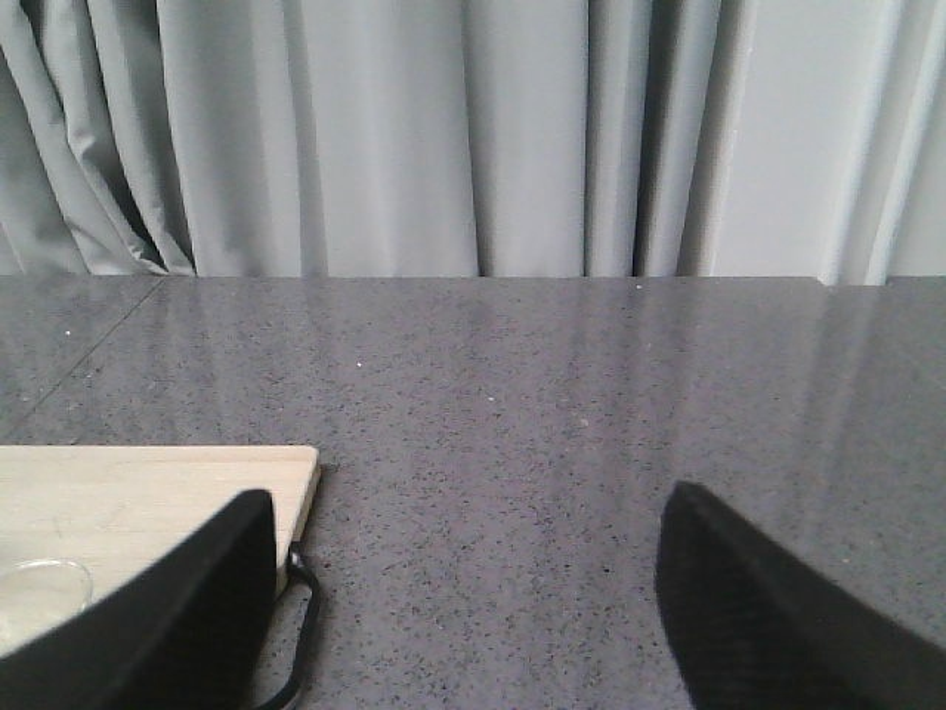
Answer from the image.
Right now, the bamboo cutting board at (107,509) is 35 cm from the gripper tips.
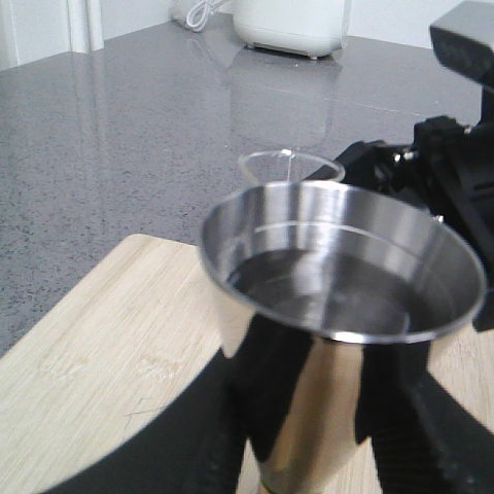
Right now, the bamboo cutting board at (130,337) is 16 cm from the gripper tips.
